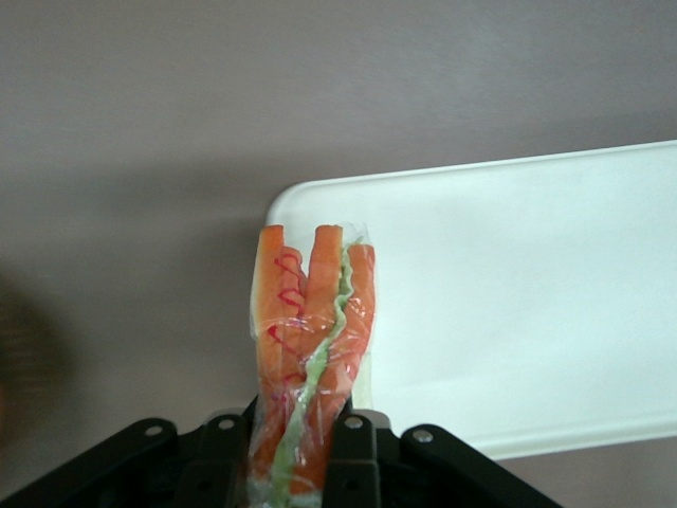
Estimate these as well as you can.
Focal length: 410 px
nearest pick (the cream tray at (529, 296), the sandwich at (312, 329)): The sandwich
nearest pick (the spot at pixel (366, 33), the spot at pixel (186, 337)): The spot at pixel (366, 33)
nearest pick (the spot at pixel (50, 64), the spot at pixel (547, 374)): The spot at pixel (50, 64)
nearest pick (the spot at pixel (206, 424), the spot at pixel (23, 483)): The spot at pixel (206, 424)
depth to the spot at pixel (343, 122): 11 in
